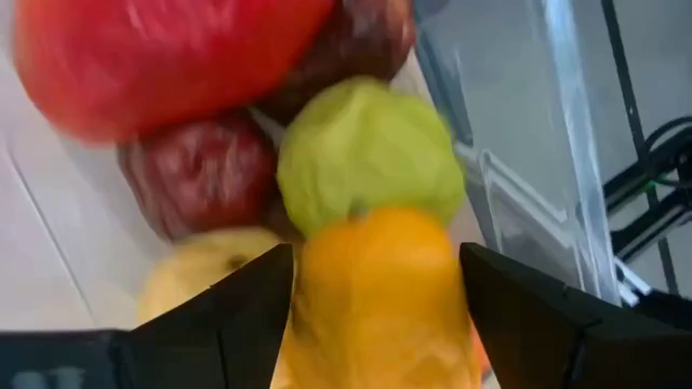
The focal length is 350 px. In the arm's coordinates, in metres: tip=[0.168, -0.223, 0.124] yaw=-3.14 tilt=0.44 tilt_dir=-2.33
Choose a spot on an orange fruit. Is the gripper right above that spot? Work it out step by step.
Orange fruit: at (372, 297)
Spot straight below the gripper: (381, 259)
Error right in the picture ≈ -0.012 m
Error up in the picture ≈ -0.004 m
Picture right, in the arm's axes = (cos(yaw), sin(yaw)) = (cos(-3.14), sin(-3.14)) = (-1.000, -0.002)
Picture up, in the arm's axes = (-sin(yaw), cos(yaw)) = (0.002, -1.000)
Move = error right × picture right + error up × picture up = -0.012 × (-1.000, -0.002) + (-0.004) × (0.002, -1.000) = (0.012, 0.004) m
Target = tip + move = (0.168, -0.223) + (0.012, 0.004) = (0.180, -0.219) m
Distance to move = √(0.012² + 0.004²) = 0.013 m
Lined up (within 0.02 m)? 0.013 < 0.02, so yes
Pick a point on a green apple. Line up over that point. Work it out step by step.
Green apple: at (368, 151)
Spot straight below the gripper: (381, 259)
Error right in the picture ≈ -0.003 m
Error up in the picture ≈ 0.034 m
Picture right, in the arm's axes = (cos(yaw), sin(yaw)) = (cos(-3.14), sin(-3.14)) = (-1.000, -0.002)
Picture up, in the arm's axes = (-sin(yaw), cos(yaw)) = (0.002, -1.000)
Move = error right × picture right + error up × picture up = -0.003 × (-1.000, -0.002) + 0.034 × (0.002, -1.000) = (0.003, -0.034) m
Target = tip + move = (0.168, -0.223) + (0.003, -0.034) = (0.171, -0.257) m
Distance to move = √(0.003² + (-0.034)²) = 0.034 m
Lined up before the move (within 0.02 m)? 0.034 ≥ 0.02, so no
